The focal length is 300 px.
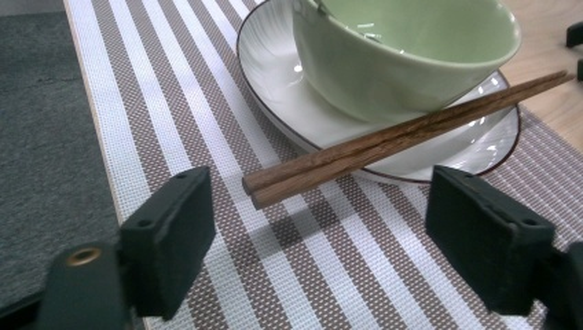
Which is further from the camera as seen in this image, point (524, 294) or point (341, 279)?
point (341, 279)

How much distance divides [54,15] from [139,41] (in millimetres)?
1403

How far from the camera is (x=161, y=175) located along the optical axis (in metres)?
0.150

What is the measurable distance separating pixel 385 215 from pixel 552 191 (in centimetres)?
12.7

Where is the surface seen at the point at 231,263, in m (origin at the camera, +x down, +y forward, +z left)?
(0.044, 0.133, 0.027)

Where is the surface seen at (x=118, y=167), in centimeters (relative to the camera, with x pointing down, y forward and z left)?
(0.1, 14.8, 8.7)

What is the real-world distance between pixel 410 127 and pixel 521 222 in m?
0.088

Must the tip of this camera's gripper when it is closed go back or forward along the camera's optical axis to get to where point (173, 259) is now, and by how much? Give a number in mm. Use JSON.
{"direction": "back", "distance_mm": 45}

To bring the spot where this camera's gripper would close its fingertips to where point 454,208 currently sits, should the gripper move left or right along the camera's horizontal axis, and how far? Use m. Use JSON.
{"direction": "right", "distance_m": 0.036}

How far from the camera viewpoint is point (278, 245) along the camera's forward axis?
0.142m

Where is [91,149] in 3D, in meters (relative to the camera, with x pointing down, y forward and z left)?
(-0.047, 0.881, 0.598)

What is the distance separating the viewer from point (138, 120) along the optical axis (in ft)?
0.547

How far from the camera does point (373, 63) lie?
0.420 feet

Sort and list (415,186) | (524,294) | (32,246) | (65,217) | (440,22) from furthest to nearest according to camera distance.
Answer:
(65,217) > (32,246) > (440,22) > (415,186) > (524,294)

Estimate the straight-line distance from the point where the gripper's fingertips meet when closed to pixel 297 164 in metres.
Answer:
0.013

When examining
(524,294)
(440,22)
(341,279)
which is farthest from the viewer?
(440,22)

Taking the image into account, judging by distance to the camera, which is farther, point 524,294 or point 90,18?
point 90,18

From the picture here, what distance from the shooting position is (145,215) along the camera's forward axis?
6.7 centimetres

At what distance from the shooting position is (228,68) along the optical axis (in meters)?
0.206

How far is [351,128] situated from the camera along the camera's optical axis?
186mm

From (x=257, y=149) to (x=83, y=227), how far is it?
2.617ft

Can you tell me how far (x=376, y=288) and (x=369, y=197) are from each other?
1.90 inches

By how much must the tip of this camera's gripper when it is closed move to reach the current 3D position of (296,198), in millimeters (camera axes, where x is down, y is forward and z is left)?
(10, 43, 7)

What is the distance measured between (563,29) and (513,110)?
293 millimetres

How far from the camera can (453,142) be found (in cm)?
18.9

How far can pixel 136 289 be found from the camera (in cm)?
6.4

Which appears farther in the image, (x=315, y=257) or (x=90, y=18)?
(x=90, y=18)
